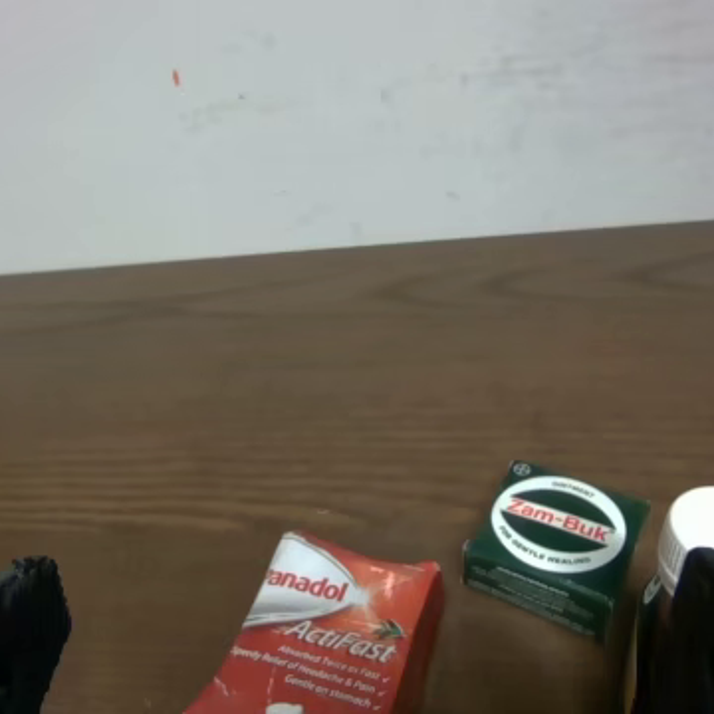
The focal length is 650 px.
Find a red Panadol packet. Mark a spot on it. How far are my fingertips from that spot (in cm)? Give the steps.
Where the fingertips would meet: pixel (344, 586), depth ≈ 9.5 cm
Red Panadol packet: pixel (334, 643), depth ≈ 22.9 cm
Ahead = object depth - fingertip depth = 22.9 - 9.5 = 13.4 cm
Right of the fingertips ≈ -0.5 cm
Down from the fingertips ≈ 6.8 cm
Distance = √(ahead² + right² + down²) = √(13.4² + (-0.5)² + 6.8²) = 15.0 cm
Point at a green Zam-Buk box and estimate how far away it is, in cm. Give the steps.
Position in the image: (550, 552)
Edges: (484, 524), (625, 571)
Span in pixels = √((625 - 484)² + (571 - 524)²) = 149 px
Actual span ≈ 5.9 cm
Distance from the camera = focal length · actual span / span in pixels = 650 · 5.9 / 149 = 25.7 cm
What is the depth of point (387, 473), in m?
0.352
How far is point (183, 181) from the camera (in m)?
0.609
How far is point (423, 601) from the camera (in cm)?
24.2
